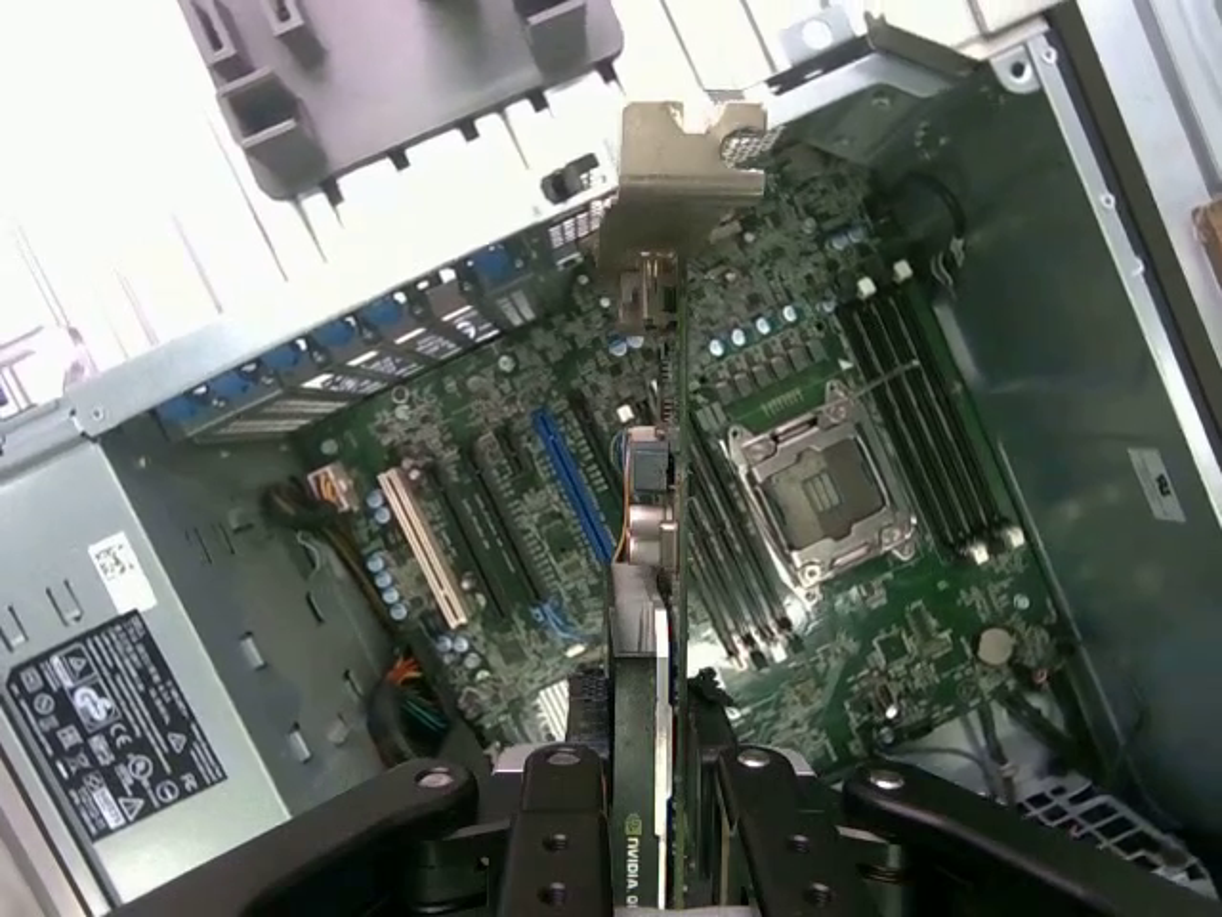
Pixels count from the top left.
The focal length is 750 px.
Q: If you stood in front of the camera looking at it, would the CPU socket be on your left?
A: yes
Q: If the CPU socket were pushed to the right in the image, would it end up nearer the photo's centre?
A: no
